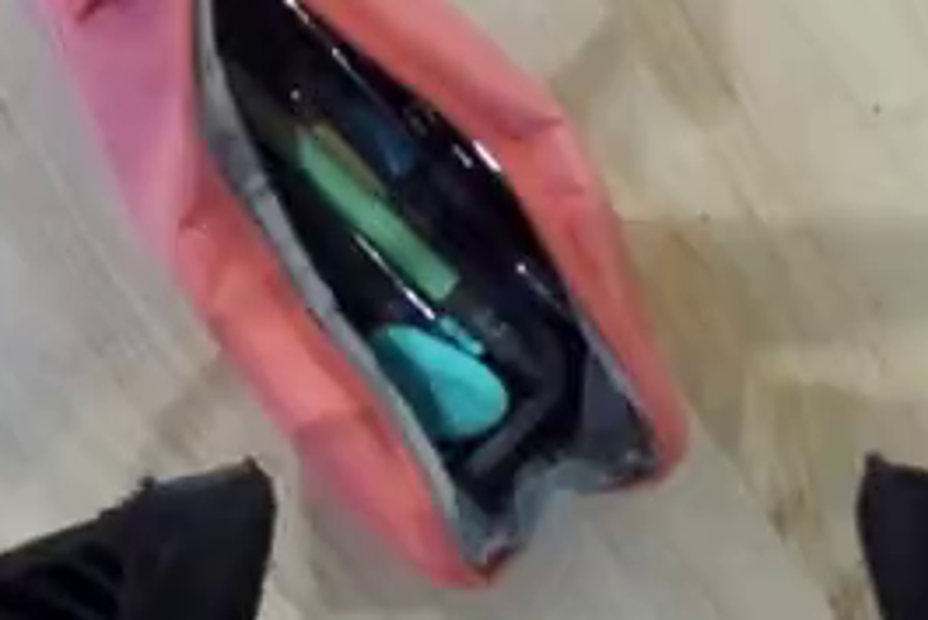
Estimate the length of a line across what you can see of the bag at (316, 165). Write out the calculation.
Actual size ≈ 9.1 cm
Endpoints: (173, 265), (492, 43)
Size in the image = sqrt((492 - 173)^2 + (265 - 43)^2) = 389 px
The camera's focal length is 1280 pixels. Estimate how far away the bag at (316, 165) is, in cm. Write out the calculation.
Distance from the camera = focal length * actual size / size in the image = 1280 * 9.1 / 389 = 29.9 cm
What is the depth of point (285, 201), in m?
0.335
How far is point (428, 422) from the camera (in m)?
0.357
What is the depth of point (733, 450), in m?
0.400
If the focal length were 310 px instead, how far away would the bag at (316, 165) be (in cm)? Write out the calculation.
Distance from the camera = focal length * actual size / size in the image = 310 * 9.1 / 389 = 7.3 cm
